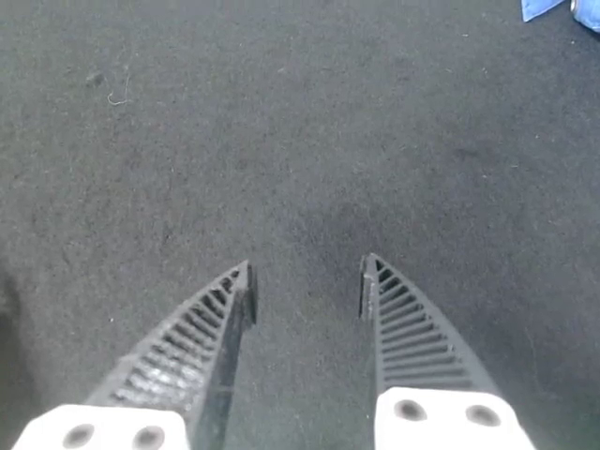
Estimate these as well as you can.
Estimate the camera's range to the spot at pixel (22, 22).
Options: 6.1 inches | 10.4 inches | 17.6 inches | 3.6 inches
10.4 inches
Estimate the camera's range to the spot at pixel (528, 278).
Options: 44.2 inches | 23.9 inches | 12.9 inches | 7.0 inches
7.0 inches
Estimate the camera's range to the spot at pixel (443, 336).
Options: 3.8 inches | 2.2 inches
3.8 inches
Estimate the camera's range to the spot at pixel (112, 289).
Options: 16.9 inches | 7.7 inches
7.7 inches
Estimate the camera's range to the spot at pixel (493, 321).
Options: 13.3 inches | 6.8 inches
6.8 inches
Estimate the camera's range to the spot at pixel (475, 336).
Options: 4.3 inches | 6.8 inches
6.8 inches
